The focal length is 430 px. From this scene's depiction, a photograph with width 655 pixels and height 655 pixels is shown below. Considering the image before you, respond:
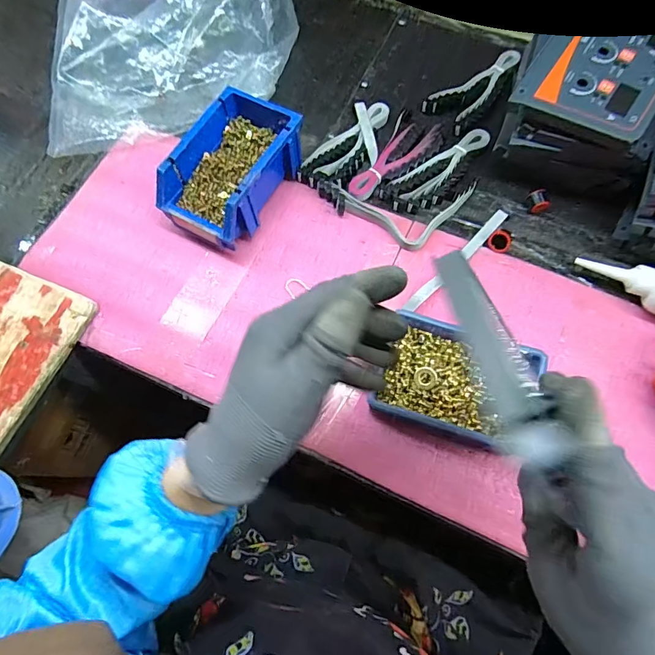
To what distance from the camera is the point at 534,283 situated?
0.464 meters

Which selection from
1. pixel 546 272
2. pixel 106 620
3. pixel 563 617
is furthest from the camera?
pixel 546 272

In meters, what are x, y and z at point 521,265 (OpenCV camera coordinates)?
(0.213, -0.068, 0.469)

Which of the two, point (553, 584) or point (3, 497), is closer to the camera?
point (553, 584)

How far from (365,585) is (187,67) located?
0.675 m

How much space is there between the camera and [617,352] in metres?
0.437

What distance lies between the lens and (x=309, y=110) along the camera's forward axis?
0.574 metres

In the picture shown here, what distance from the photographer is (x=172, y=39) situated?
58.0 centimetres

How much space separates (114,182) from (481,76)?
1.613 feet

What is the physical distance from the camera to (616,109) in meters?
0.418

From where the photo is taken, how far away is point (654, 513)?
0.648 ft

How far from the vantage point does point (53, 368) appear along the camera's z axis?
17.32 inches

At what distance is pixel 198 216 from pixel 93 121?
0.757 ft

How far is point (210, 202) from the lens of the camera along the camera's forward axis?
1.563 ft

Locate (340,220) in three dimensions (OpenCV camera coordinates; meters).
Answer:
(0.015, -0.126, 0.502)

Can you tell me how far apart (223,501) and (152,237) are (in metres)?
0.360

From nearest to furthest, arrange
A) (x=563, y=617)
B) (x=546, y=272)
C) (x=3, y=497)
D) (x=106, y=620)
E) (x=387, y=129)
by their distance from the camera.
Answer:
(x=563, y=617), (x=106, y=620), (x=3, y=497), (x=546, y=272), (x=387, y=129)

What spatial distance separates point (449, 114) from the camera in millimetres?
550

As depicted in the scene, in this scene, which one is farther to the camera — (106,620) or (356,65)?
(356,65)

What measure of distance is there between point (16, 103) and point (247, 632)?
0.713m

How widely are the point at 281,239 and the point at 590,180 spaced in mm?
350

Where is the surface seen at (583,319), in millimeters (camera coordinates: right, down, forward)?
(268, -8, 448)

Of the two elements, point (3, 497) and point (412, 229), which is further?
point (412, 229)
